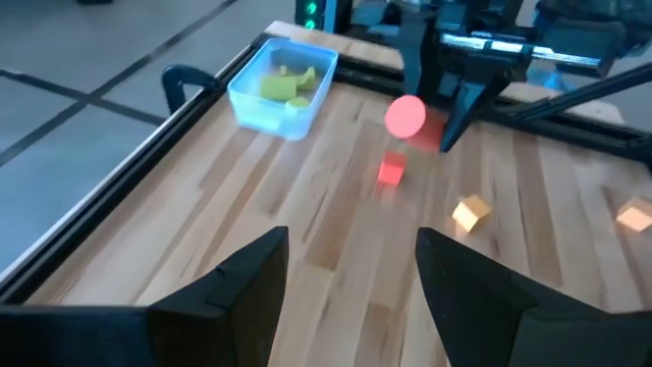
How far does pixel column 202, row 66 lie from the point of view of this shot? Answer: roughly 215.8 cm
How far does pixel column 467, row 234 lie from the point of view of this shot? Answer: roughly 42.4 cm
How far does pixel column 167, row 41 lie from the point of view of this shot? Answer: roughly 233.9 cm
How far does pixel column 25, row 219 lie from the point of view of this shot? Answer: roughly 131.0 cm
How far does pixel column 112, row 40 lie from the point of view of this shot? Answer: roughly 227.6 cm
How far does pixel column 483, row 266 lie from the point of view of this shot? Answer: roughly 7.8 cm
